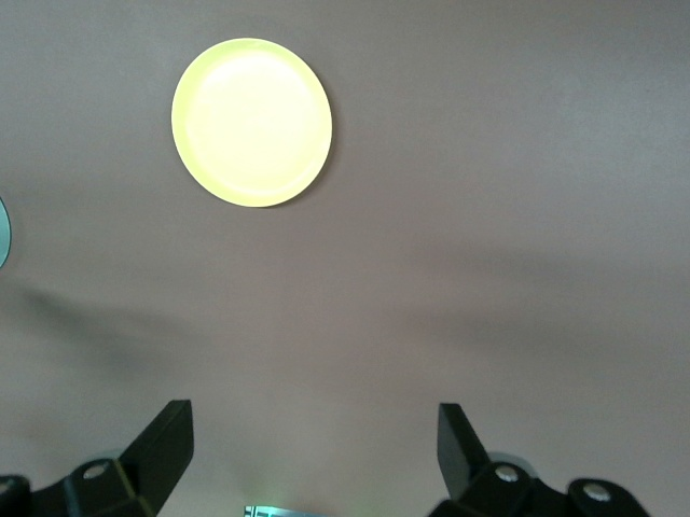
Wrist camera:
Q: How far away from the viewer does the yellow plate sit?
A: Approximately 490 mm.
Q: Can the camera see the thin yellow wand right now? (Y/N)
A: N.
